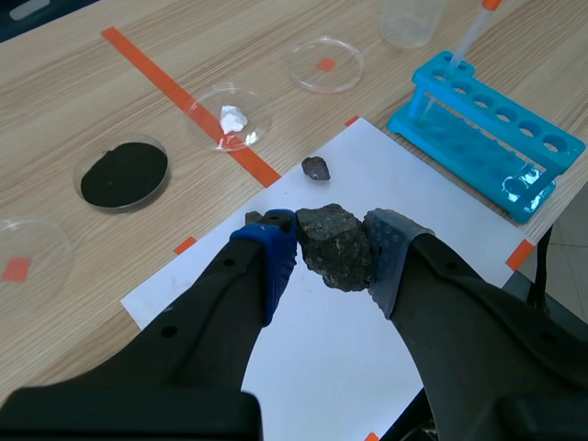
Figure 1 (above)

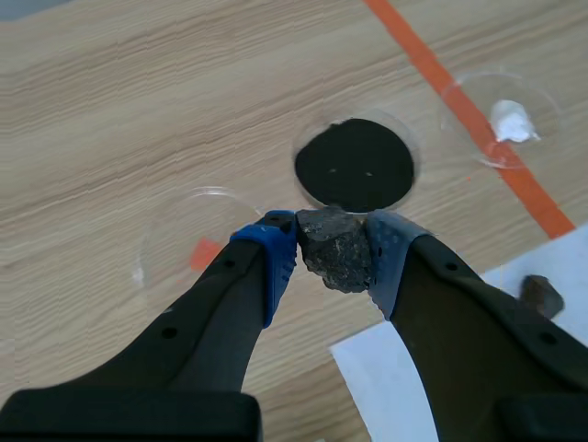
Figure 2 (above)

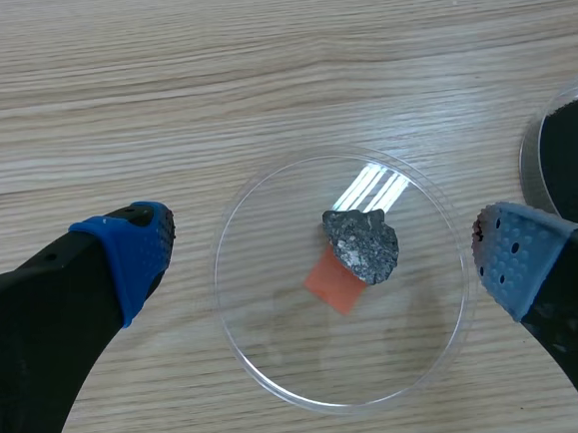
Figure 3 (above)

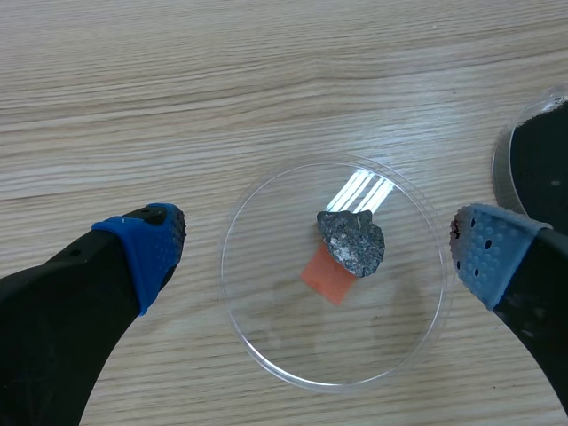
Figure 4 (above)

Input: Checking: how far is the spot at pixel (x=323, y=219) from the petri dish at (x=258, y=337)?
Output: around 5.4 cm
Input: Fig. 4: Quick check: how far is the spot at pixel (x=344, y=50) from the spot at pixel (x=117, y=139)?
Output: around 11.6 cm
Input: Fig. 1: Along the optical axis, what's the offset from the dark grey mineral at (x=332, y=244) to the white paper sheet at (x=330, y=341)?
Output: around 13.6 cm
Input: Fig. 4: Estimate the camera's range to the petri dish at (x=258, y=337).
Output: around 13.8 cm
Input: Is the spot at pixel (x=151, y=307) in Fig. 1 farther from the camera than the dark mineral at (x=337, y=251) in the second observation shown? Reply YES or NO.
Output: YES
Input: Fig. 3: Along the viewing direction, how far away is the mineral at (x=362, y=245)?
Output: around 13.9 cm
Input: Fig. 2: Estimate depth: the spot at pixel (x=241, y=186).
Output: around 25.3 cm
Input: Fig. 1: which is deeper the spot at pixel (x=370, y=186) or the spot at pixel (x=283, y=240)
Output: the spot at pixel (x=370, y=186)
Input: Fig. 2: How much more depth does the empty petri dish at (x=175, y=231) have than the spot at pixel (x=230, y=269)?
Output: around 13.8 cm
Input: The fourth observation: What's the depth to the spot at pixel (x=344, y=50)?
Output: around 17.1 cm
